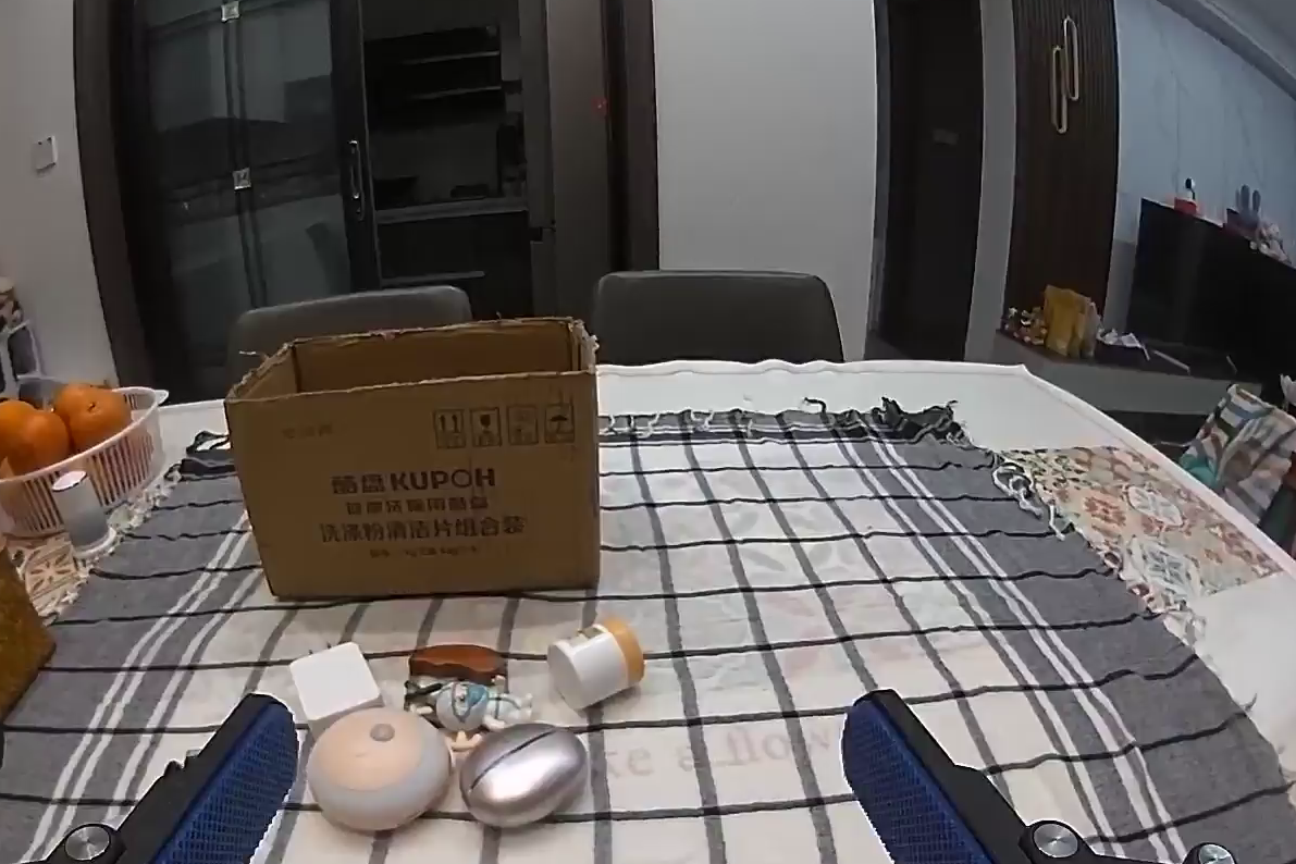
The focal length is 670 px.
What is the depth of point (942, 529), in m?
0.492
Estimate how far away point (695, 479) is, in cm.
58.3
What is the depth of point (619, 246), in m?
1.699
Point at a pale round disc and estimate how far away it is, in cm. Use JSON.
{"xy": [379, 772], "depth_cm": 28.4}
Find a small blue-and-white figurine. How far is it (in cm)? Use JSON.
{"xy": [474, 706], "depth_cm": 33.4}
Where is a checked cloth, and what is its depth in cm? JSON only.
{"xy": [774, 628], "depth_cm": 40.6}
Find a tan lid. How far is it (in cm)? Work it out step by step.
Position in the image: (627, 650)
Edges: (611, 617), (643, 677)
Size in the image = √((643 − 611)² + (677 − 617)²) = 68 px
Actual size ≈ 3.7 cm
Depth = focal length × actual size / size in the image = 670 × 3.7 / 68 = 36.5 cm
